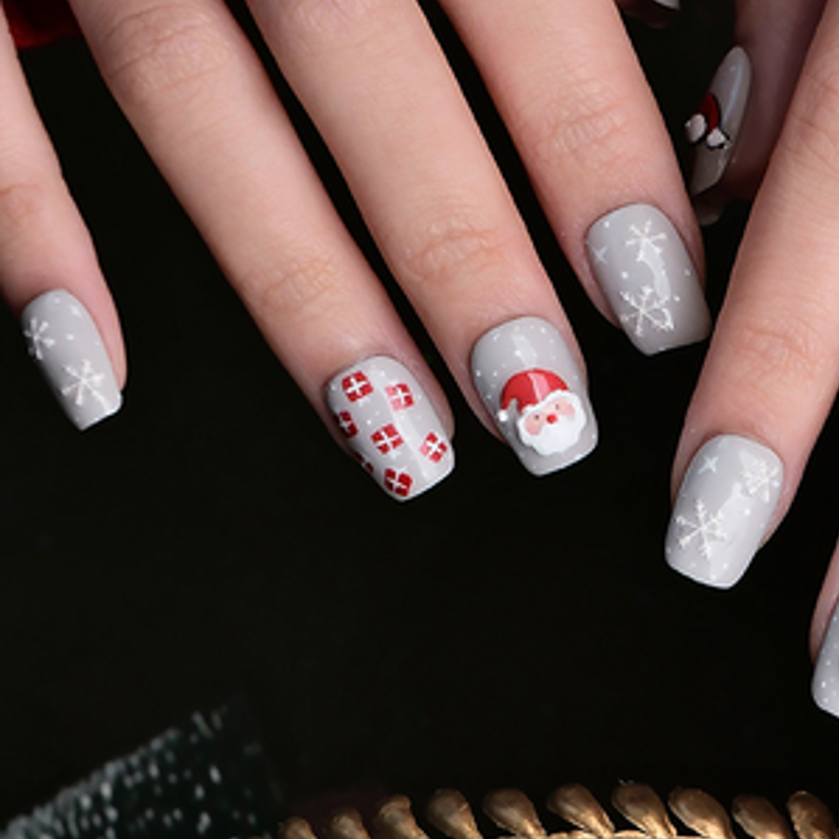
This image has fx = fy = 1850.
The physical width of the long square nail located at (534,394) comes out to 1.0 centimetres.
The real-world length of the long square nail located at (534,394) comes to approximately 1.6 centimetres.
